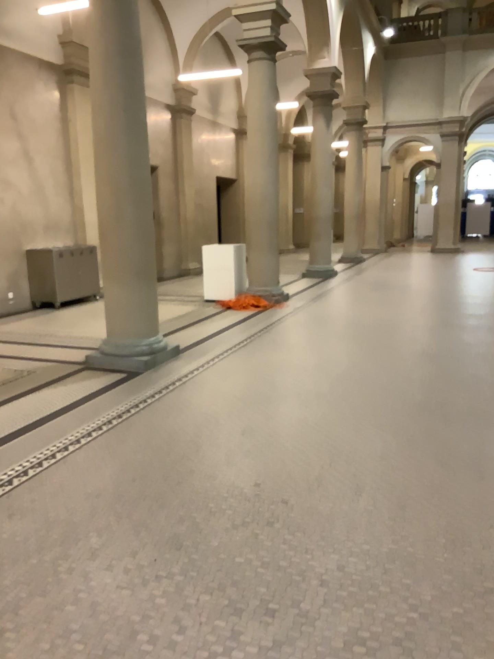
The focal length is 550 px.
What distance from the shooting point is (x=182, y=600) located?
2197 millimetres

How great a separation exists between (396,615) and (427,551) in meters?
0.47

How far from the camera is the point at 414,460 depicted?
133 inches

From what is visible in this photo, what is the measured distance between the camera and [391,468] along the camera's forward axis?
3.29 meters

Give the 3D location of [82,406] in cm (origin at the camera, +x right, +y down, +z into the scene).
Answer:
(-132, 68, 447)

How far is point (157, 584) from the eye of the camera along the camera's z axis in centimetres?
229

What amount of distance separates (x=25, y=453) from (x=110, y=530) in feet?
3.95

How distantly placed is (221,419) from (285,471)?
0.99 m

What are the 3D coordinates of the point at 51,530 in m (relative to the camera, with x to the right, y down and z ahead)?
(-0.95, 1.02, 2.71)

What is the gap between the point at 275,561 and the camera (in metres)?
2.43

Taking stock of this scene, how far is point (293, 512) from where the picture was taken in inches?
111

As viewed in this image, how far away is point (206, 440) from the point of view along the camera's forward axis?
12.5 ft

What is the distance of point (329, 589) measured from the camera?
2240 mm

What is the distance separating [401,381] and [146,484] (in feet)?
8.72

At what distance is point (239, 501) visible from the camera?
2947 mm

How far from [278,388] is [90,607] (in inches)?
114

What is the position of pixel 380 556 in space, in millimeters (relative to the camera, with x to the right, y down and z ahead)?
(597, 1035, 2447)
